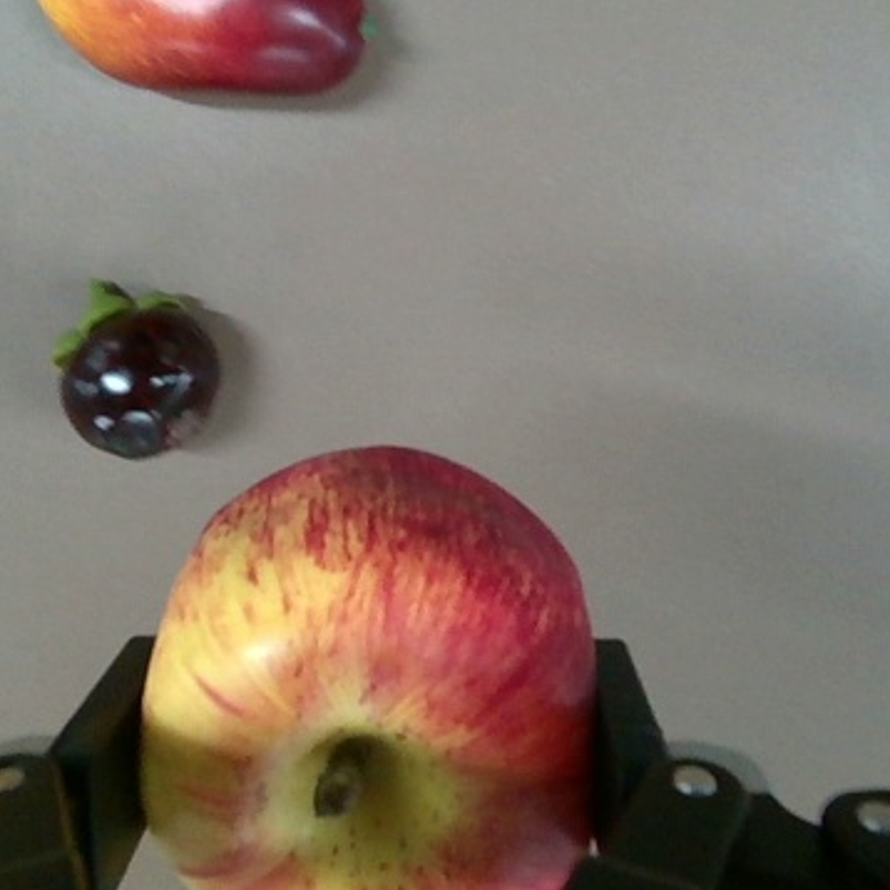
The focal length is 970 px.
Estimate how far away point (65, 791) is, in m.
0.118
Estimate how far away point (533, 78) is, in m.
0.380
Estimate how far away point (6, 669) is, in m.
0.436
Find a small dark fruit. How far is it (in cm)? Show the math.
Position in the image: (137, 376)
Endpoints: (95, 447), (178, 300)
Size in the image = √((178 − 95)² + (447 − 300)²) = 169 px
Physical size ≈ 6.4 cm
Distance from the camera = focal length × physical size ÷ size in the image = 970 × 6.4 ÷ 169 = 36.7 cm
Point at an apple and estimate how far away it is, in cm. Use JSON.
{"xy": [369, 697], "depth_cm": 12.7}
